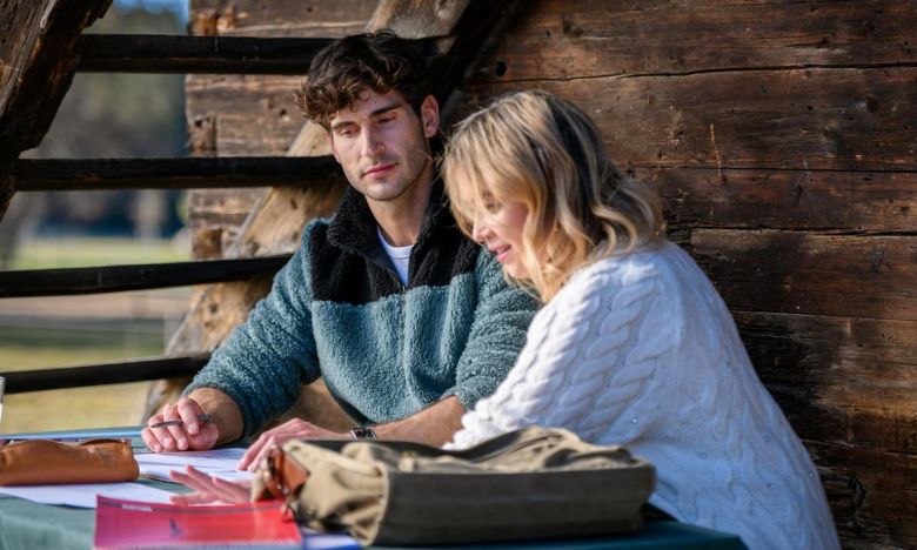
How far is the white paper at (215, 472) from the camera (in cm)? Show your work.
Edge pixels: (140, 473), (252, 473)
Actual span ≈ 20.6 cm
Span in the image = 252 − 140 = 112 px
Focal length ≈ 1430 px
Depth = focal length × actual span ÷ span in the image = 1430 × 20.6 ÷ 112 = 263.0 cm
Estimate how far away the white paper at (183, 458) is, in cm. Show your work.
Edge pixels: (135, 456), (243, 456)
Actual span ≈ 21.6 cm
Span in the image = 243 − 135 = 108 px
Depth = focal length × actual span ÷ span in the image = 1430 × 21.6 ÷ 108 = 286.0 cm
